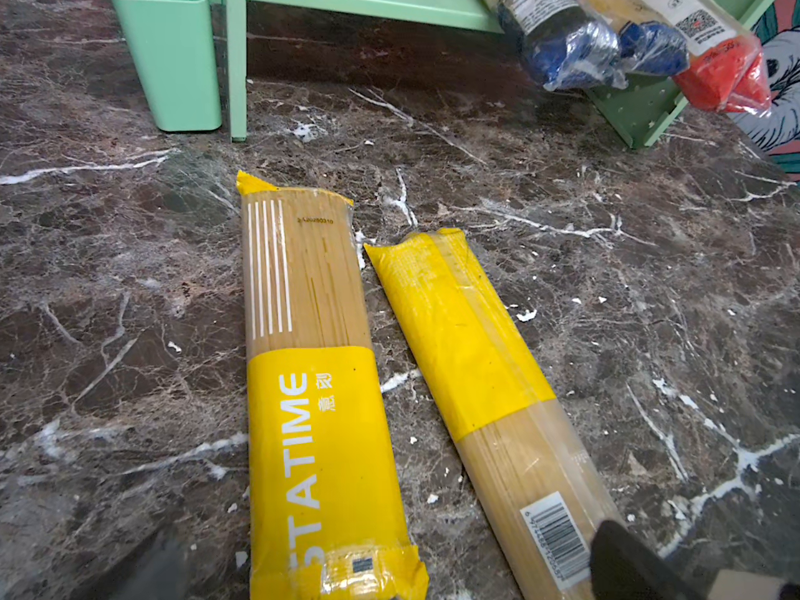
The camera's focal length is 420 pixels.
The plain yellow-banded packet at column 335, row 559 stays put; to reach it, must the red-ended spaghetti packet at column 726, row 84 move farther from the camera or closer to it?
closer
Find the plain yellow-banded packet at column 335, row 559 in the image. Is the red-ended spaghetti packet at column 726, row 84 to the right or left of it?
right
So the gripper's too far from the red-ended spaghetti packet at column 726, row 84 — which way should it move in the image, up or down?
up
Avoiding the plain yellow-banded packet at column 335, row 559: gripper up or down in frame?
up
